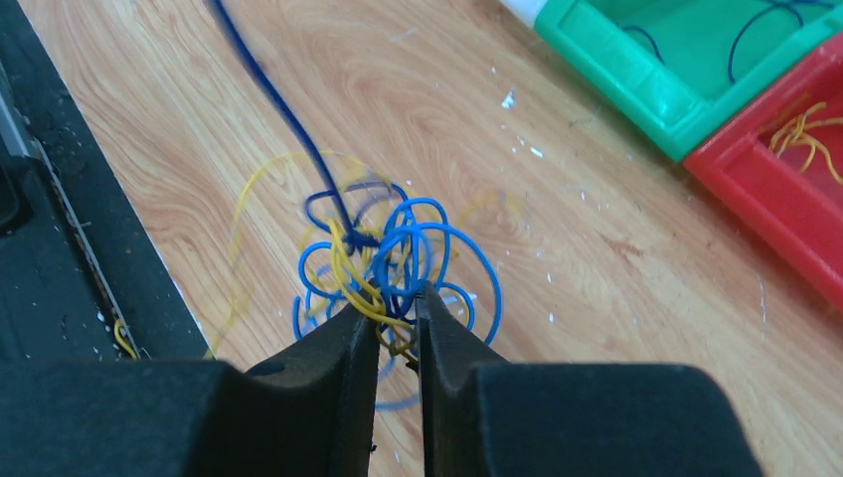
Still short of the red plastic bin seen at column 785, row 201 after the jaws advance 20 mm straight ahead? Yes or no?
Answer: yes
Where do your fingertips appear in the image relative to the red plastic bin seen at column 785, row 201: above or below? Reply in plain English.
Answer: The fingertips appear below the red plastic bin seen at column 785, row 201 in the image.
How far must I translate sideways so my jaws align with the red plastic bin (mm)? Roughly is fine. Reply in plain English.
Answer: I'd say 172 mm to the right.
